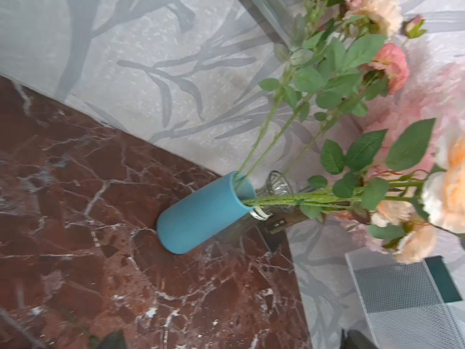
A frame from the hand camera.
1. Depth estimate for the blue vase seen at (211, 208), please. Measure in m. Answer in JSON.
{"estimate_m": 0.440}
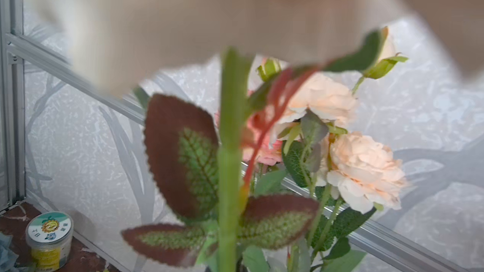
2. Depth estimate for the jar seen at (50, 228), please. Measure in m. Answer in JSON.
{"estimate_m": 0.541}
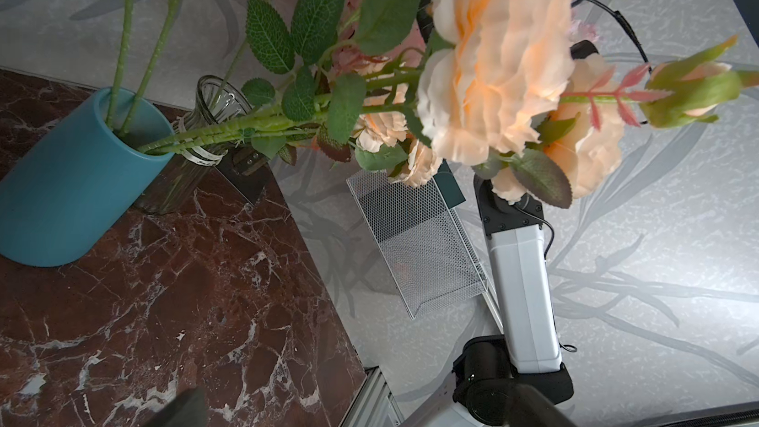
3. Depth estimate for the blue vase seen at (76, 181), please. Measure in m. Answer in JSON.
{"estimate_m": 0.275}
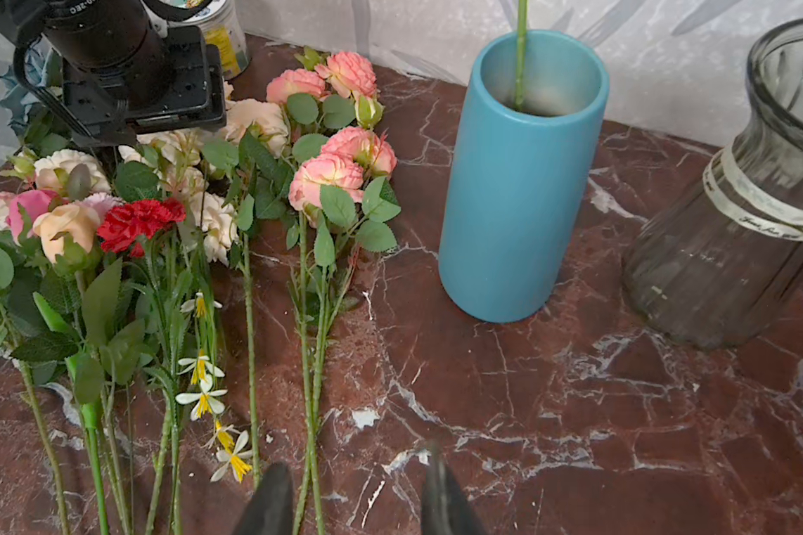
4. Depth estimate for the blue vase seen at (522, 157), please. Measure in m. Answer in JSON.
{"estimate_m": 0.256}
